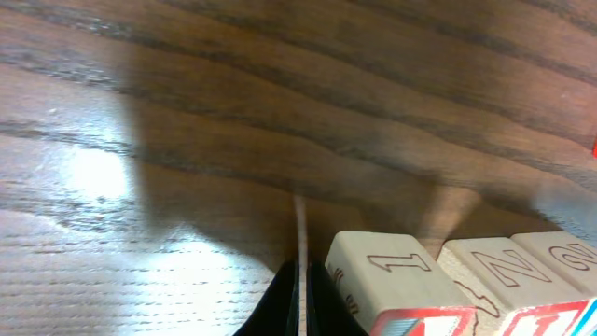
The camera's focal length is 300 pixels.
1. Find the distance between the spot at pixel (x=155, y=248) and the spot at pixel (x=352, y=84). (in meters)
around 0.067m
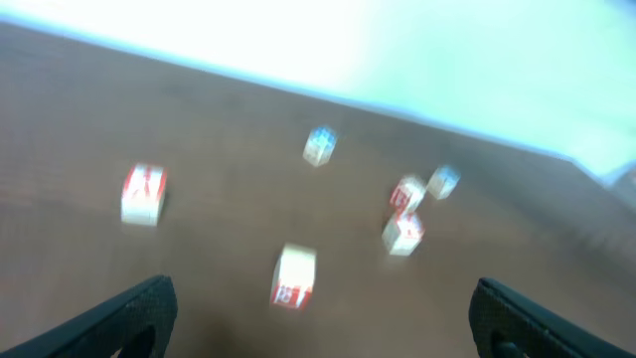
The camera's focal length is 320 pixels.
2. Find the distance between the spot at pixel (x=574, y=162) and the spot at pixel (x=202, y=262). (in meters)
around 1.136m
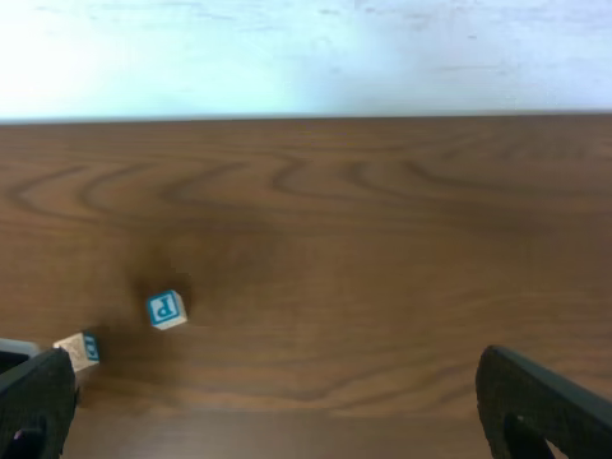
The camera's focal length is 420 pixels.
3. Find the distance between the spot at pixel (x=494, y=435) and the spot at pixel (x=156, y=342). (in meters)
around 0.400m
